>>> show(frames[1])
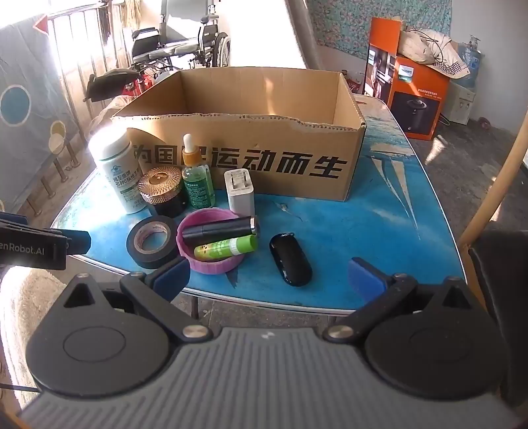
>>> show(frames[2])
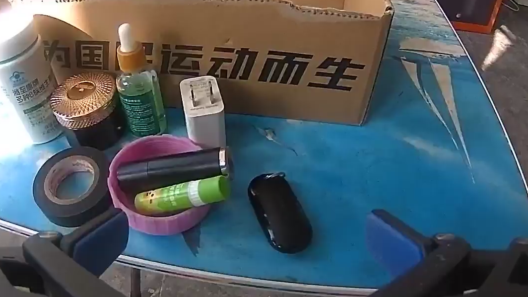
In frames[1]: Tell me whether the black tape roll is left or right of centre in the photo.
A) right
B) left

B

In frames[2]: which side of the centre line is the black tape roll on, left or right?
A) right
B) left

B

